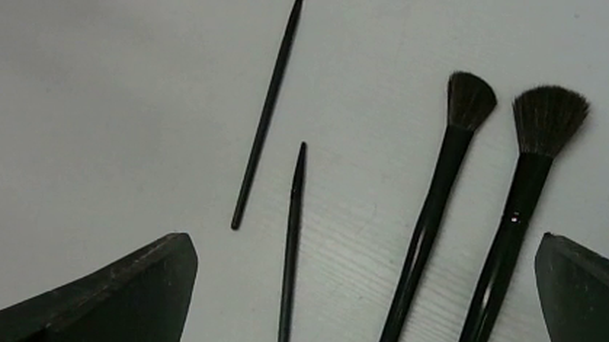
When the thin black pencil @ [297, 8] is spotted before the larger brush @ [548, 111] during a straight side-to-side glance across the photo, toward which side, right or left, is the glance moving? right
If someone wants the gripper to touch the larger brush @ [548, 111], which way, left or right, should they move it in the camera's view? right
